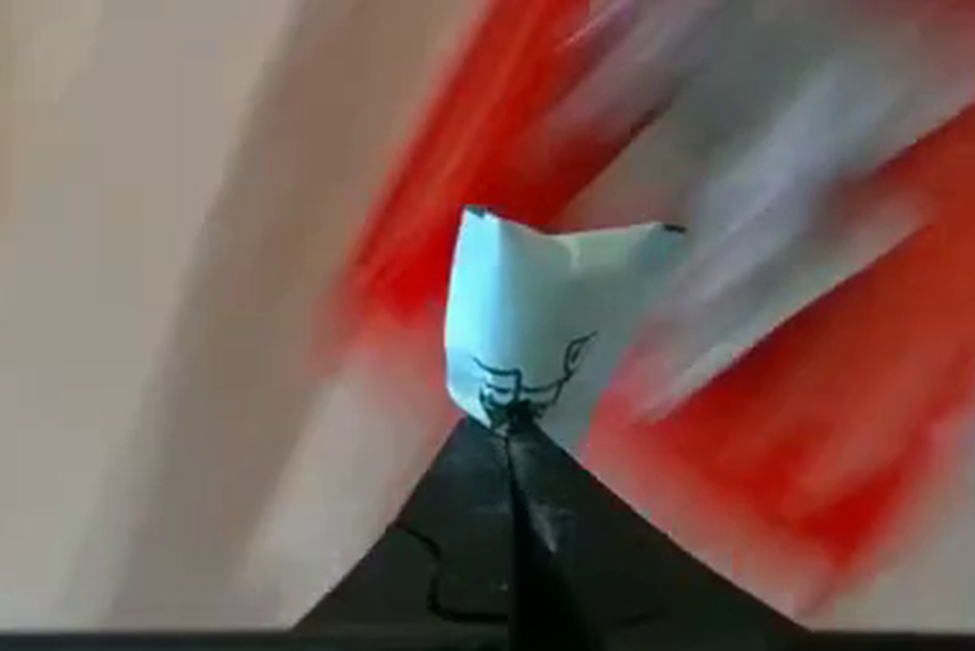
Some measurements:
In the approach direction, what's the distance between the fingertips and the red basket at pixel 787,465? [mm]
about 86 millimetres
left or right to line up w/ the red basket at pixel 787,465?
right
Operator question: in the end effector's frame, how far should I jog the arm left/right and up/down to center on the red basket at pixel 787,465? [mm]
right: 79 millimetres, down: 49 millimetres
